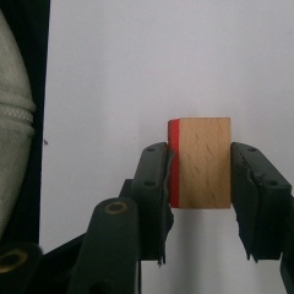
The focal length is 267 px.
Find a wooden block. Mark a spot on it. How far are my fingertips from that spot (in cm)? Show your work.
Where the fingertips would meet: at (196, 162), depth: about 11.2 cm
Wooden block: at (200, 163), depth: about 9.4 cm
Ahead = object depth - fingertip depth = 9.4 - 11.2 = -1.8 cm
Right of the fingertips: about 0.0 cm
Down from the fingertips: about -0.1 cm
Total distance = sqrt(ahead^2 + right^2 + down^2) = sqrt((-1.8)^2 + 0.0^2 + (-0.1)^2) = 1.8 cm
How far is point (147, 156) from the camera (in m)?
0.09
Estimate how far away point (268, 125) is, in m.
0.14
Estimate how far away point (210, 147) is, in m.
0.09
